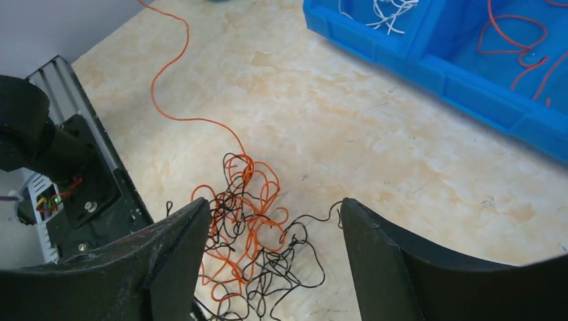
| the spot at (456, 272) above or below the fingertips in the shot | below |
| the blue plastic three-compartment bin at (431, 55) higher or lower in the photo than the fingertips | higher |
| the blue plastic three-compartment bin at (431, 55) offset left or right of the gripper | right: 5.7 inches |
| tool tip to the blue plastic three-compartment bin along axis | 6.9 inches |
